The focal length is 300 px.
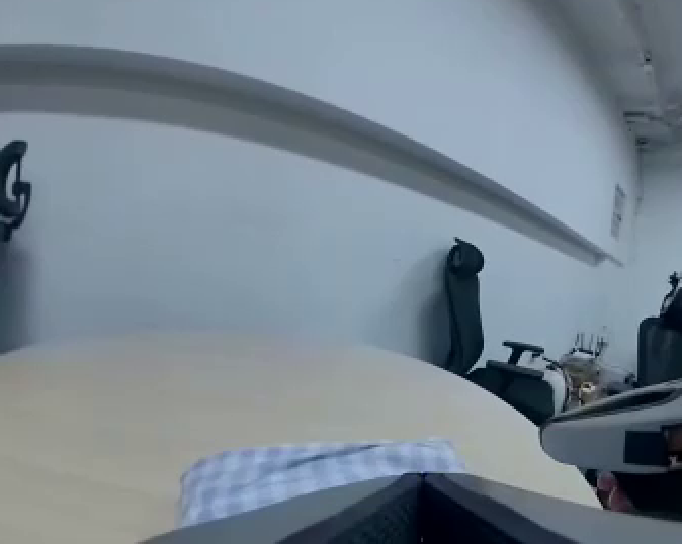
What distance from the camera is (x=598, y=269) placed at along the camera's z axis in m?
2.489

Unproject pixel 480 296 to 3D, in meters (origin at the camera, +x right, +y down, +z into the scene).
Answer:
(0.818, 0.130, 1.678)

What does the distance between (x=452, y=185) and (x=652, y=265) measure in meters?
3.073

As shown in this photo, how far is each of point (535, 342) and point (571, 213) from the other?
1.066m

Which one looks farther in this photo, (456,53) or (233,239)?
(456,53)

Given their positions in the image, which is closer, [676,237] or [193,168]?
[193,168]

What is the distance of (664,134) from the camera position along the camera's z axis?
7.210 feet

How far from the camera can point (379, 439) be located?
34.5cm

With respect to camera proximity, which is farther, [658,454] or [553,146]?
[553,146]

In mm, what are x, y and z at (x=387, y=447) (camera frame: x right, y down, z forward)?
(35, 151, 234)

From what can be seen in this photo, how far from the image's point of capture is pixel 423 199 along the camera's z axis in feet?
4.712

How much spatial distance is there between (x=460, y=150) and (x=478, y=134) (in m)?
0.171

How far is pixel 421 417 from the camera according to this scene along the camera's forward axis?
15.99 inches

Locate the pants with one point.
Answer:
(300, 476)

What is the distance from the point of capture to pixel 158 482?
0.242 meters

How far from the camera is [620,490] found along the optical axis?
0.341ft

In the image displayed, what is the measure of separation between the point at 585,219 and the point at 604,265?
107.3cm

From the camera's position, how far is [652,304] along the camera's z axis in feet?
7.526
